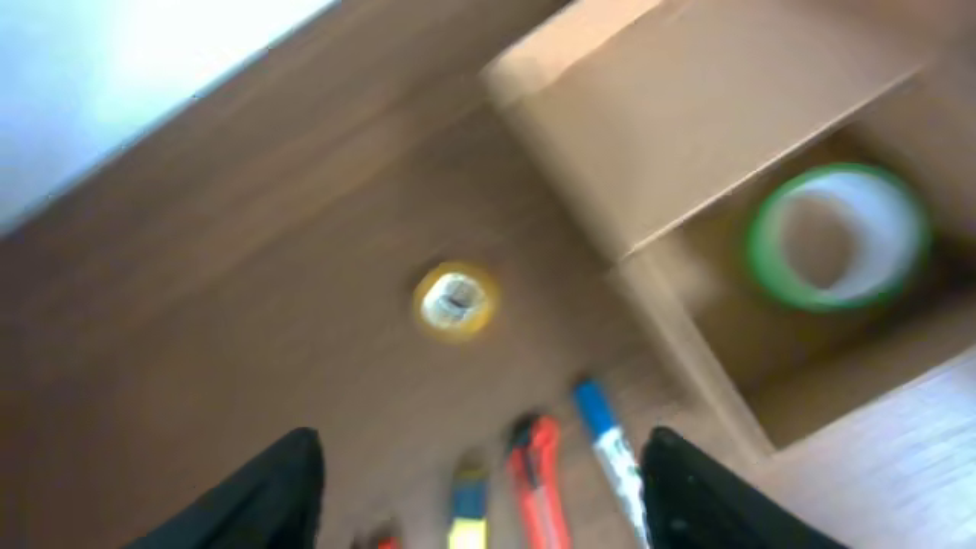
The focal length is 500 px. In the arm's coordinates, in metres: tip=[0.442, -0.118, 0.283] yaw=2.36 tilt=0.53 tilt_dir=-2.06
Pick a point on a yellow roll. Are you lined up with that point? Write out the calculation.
Yellow roll: pixel (455, 299)
Where the gripper would land: (550, 337)
Gap right in the image ≈ -0.073 m
Gap up in the image ≈ 0.029 m
Image right, in the arm's axes = (cos(yaw), sin(yaw)) = (cos(2.36), sin(2.36)) = (-0.710, 0.704)
Image up, in the arm's axes = (-sin(yaw), cos(yaw)) = (-0.704, -0.710)
Move = gap right × image right + gap up × image up = -0.073 × (-0.710, 0.704) + 0.029 × (-0.704, -0.710) = (0.031, -0.072) m
Goal = tip + move = (0.442, -0.118) + (0.031, -0.072) = (0.473, -0.190) m
Distance to move = √(0.031² + (-0.072)²) = 0.078 m
Lined up (within 0.02 m)? 0.078 ≥ 0.02, so no
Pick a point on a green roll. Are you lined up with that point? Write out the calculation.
Green roll: pixel (837, 237)
Where the gripper would land: (550, 337)
Gap right in the image ≈ 0.205 m
Gap up in the image ≈ 0.076 m
Image right, in the arm's axes = (cos(yaw), sin(yaw)) = (cos(2.36), sin(2.36)) = (-0.710, 0.704)
Image up, in the arm's axes = (-sin(yaw), cos(yaw)) = (-0.704, -0.710)
Move = gap right × image right + gap up × image up = 0.205 × (-0.710, 0.704) + 0.076 × (-0.704, -0.710) = (-0.199, 0.090) m
Goal = tip + move = (0.442, -0.118) + (-0.199, 0.090) = (0.243, -0.028) m
Distance to move = √((-0.199)² + 0.090²) = 0.218 m
Lined up (within 0.02 m)? 0.218 ≥ 0.02, so no
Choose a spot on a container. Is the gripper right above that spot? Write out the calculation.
Container: pixel (688, 92)
Where the gripper would land: (550, 337)
Gap right in the image ≈ 0.086 m
Gap up in the image ≈ 0.156 m
Image right, in the arm's axes = (cos(yaw), sin(yaw)) = (cos(2.36), sin(2.36)) = (-0.710, 0.704)
Image up, in the arm's axes = (-sin(yaw), cos(yaw)) = (-0.704, -0.710)
Move = gap right × image right + gap up × image up = 0.086 × (-0.710, 0.704) + 0.156 × (-0.704, -0.710) = (-0.171, -0.050) m
Goal = tip + move = (0.442, -0.118) + (-0.171, -0.050) = (0.271, -0.168) m
Distance to move = √((-0.171)² + (-0.050)²) = 0.178 m
Lined up (within 0.02 m)? 0.178 ≥ 0.02, so no
